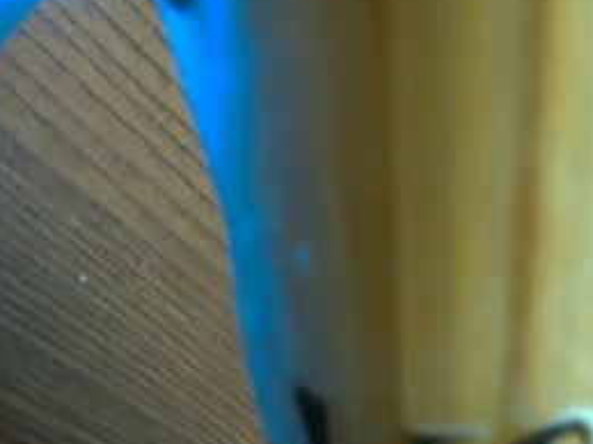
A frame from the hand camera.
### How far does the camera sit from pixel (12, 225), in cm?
17 cm.

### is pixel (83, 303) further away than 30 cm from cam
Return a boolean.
False

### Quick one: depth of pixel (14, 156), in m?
0.18 m.

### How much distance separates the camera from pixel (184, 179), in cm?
22 cm.

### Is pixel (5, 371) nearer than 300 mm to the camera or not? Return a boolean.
True

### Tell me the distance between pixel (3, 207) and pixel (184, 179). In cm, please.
5 cm.

